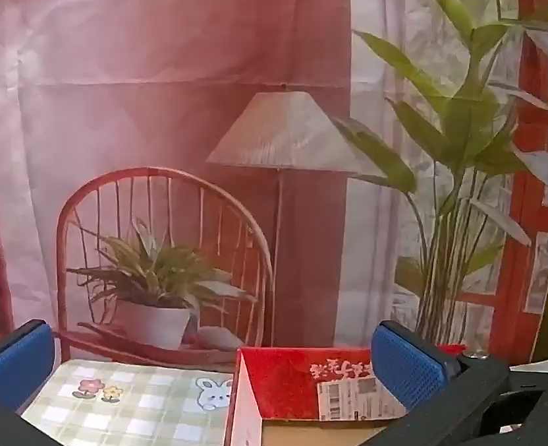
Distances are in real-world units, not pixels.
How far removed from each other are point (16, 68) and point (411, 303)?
830 mm

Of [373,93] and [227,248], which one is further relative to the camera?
[227,248]

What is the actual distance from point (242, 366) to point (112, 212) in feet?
1.31

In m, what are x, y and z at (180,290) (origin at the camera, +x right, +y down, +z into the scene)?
(-0.166, 0.122, 0.869)

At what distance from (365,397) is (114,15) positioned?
2.329ft

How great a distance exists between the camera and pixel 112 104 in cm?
78.6

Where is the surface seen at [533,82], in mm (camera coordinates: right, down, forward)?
(431, -222, 699)

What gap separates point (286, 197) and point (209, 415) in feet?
1.19

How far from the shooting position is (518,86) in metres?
0.71

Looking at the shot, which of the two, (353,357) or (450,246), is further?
(450,246)

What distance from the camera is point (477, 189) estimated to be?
2.499 feet

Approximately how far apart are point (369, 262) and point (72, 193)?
54.0cm

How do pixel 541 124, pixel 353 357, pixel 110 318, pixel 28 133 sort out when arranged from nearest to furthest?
1. pixel 353 357
2. pixel 541 124
3. pixel 28 133
4. pixel 110 318

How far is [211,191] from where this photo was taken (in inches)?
31.98

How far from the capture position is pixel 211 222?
827 mm

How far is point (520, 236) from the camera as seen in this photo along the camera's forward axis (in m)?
0.78

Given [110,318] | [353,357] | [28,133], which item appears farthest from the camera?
[110,318]

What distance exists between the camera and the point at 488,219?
0.77m

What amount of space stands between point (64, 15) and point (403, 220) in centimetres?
67.6

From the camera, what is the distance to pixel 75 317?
3.011 ft

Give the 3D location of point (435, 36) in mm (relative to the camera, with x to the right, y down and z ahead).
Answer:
(260, -286, 702)

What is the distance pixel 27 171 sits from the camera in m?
0.84
